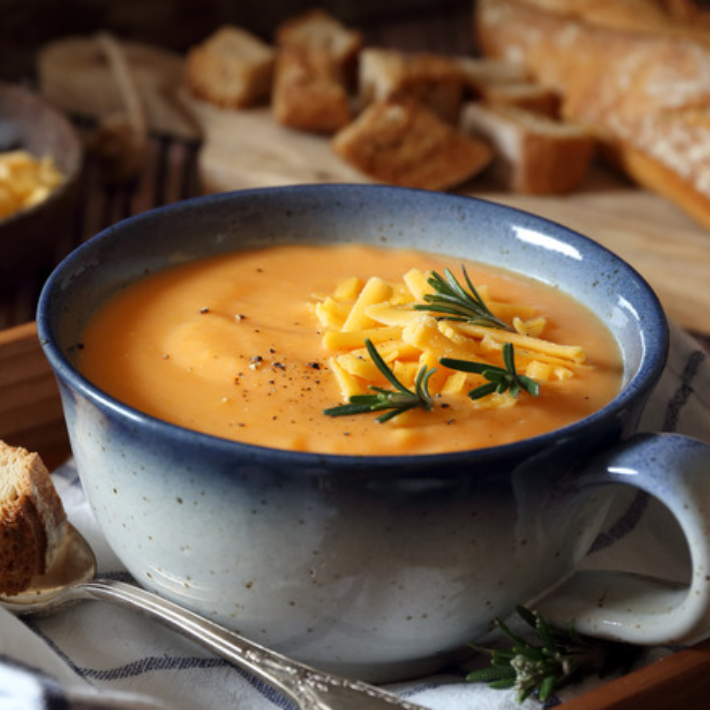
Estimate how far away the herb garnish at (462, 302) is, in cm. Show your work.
Opposite edges: (414, 308), (509, 326)
Actual size ~ 2.0 cm
Apparent size = sqrt((509 - 414)**2 + (326 - 308)**2) = 97 px
Focal length ~ 2030 px
Depth = focal length * actual size / apparent size = 2030 * 2.0 / 97 = 41.9 cm
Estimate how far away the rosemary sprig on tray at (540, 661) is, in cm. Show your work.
Opposite edges: (496, 622), (621, 669)
Actual size ~ 2.6 cm
Apparent size = sqrt((621 - 496)**2 + (669 - 622)**2) = 134 px
Depth = focal length * actual size / apparent size = 2030 * 2.6 / 134 = 39.4 cm
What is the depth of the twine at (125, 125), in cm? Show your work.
Opposite edges: (106, 32), (124, 181)
Actual size ~ 5.3 cm
Apparent size = sqrt((124 - 106)**2 + (181 - 32)**2) = 150 px
Depth = focal length * actual size / apparent size = 2030 * 5.3 / 150 = 71.7 cm
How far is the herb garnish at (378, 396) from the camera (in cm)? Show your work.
Opposite edges: (324, 414), (436, 369)
Actual size ~ 2.3 cm
Apparent size = sqrt((436 - 324)**2 + (414 - 369)**2) = 121 px
Depth = focal length * actual size / apparent size = 2030 * 2.3 / 121 = 38.6 cm
